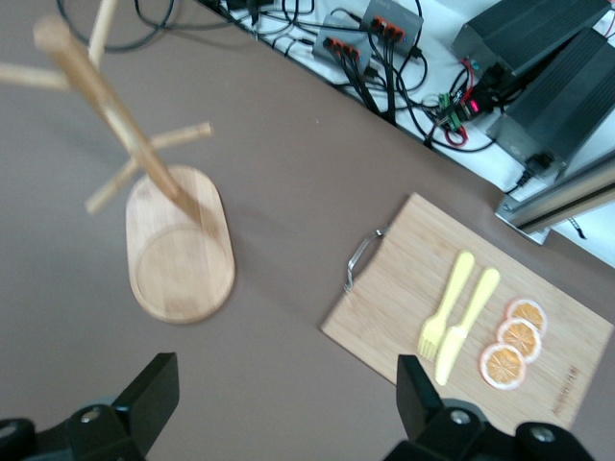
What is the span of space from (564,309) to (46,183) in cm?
74.8

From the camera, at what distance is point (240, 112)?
57.5cm

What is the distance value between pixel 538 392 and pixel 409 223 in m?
0.275

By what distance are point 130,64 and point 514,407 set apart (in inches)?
29.28

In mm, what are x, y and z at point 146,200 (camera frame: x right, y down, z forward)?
(-228, -48, 516)

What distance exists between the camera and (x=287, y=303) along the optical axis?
50.4 cm

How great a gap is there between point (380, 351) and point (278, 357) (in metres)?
0.133

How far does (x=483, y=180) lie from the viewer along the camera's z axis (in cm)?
57.0

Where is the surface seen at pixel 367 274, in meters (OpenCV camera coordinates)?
(0.077, 0.054, 0.507)

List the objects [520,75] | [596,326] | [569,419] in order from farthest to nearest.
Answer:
[520,75]
[596,326]
[569,419]

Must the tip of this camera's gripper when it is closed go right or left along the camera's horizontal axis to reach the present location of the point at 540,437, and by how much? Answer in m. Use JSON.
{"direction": "right", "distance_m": 0.068}

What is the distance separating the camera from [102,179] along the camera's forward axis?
532 mm

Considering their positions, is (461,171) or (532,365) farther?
(461,171)

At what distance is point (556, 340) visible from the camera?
0.500 m

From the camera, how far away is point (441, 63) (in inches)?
25.01

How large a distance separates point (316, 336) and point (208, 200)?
24.1 centimetres

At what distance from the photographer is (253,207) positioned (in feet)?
1.757

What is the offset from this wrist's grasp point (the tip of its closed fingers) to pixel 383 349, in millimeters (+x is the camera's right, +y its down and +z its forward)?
(106, 86, 319)

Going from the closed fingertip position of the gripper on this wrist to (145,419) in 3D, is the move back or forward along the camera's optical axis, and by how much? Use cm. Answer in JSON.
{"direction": "back", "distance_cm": 4.2}

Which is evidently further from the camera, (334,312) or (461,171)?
(461,171)

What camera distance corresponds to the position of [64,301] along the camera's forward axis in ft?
1.588

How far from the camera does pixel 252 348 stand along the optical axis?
48.5 cm

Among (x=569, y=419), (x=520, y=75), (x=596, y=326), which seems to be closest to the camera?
(x=569, y=419)

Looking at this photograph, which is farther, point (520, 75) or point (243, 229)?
point (520, 75)

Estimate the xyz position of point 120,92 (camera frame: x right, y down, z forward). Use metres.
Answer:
(-0.293, -0.220, 0.571)

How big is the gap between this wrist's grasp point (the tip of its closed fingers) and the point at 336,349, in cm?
34.3

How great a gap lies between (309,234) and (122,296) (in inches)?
10.41
